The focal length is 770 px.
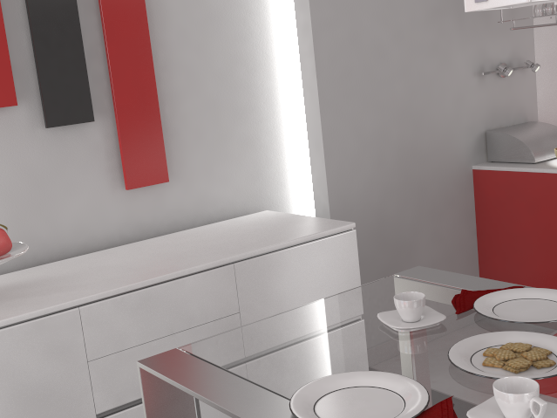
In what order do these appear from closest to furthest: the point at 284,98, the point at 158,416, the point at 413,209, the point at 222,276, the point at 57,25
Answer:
the point at 158,416 < the point at 222,276 < the point at 57,25 < the point at 284,98 < the point at 413,209

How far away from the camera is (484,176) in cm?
422

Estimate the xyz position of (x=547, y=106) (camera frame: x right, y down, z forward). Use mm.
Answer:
(1596, -605, 4645)

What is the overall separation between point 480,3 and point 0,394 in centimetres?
190

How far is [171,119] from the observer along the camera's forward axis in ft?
11.0

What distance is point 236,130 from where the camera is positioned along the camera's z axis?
11.7 feet

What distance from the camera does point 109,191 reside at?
3.22 meters

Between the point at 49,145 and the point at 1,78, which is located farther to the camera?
the point at 49,145

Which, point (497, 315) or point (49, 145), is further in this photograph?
point (49, 145)

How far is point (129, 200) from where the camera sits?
3277 mm

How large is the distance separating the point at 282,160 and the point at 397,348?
2.38 meters

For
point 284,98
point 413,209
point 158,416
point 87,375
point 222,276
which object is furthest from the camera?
point 413,209

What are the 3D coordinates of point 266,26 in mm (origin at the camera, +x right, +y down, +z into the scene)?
(-58, -856, 3630)

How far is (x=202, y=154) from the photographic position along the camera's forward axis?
348cm

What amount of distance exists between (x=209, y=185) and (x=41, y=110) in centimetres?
84

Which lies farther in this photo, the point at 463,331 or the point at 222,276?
the point at 222,276

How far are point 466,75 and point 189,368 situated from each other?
316 cm

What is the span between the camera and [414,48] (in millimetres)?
3933

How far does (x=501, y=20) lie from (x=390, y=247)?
1.31 metres

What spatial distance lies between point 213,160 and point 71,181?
69 cm

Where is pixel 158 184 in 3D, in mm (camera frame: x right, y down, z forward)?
(-525, -106, 3353)

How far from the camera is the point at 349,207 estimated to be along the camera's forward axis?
375 cm

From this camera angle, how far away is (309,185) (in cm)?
386
